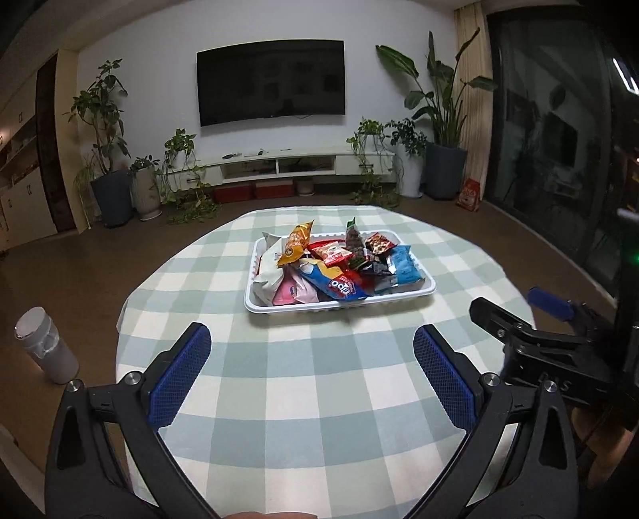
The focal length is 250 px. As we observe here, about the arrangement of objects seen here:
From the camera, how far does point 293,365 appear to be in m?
0.26

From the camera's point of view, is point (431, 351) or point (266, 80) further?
point (266, 80)

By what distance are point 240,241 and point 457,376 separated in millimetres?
485

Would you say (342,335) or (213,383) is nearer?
(213,383)

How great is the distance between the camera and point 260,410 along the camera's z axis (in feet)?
0.69

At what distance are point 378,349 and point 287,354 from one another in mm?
109

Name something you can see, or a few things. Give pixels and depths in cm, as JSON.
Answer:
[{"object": "blue-and-red bag", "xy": [334, 284], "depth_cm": 31.5}, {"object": "orange bag", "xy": [296, 242], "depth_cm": 36.7}, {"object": "low white cabinet", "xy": [296, 164], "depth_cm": 201.7}, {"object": "desk", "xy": [320, 399], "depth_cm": 22.3}, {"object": "white packet", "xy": [272, 276], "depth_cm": 33.0}, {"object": "light blue packet", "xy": [407, 268], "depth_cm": 36.2}]

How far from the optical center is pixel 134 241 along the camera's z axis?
1572 millimetres

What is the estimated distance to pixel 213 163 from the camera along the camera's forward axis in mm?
1799

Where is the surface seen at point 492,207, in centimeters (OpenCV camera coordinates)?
(187.3, -50.8, 203.6)

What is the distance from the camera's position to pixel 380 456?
163mm

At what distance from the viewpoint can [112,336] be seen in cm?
82.8

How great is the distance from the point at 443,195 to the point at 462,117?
0.82m

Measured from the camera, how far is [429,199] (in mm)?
2099

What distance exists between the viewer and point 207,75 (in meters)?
1.55

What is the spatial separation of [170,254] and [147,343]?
1.31 meters

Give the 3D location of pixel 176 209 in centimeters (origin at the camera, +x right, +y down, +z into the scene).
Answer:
(-120.5, -41.4, 194.3)

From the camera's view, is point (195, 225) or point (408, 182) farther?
point (408, 182)
